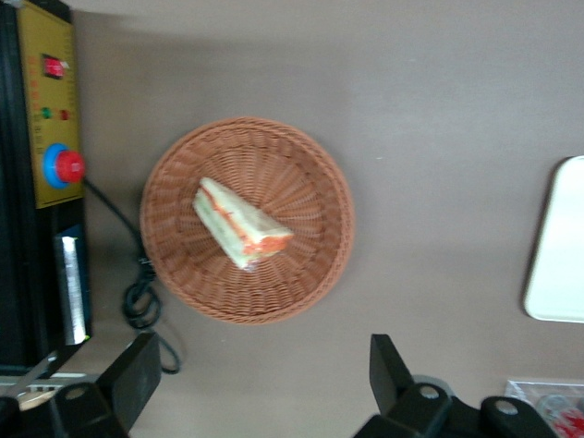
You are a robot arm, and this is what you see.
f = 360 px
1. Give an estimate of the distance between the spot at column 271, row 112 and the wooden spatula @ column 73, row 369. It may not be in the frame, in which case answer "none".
none
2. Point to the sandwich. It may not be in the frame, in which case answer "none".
column 239, row 224
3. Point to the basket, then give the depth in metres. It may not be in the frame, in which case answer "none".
column 310, row 275, 0.535 metres
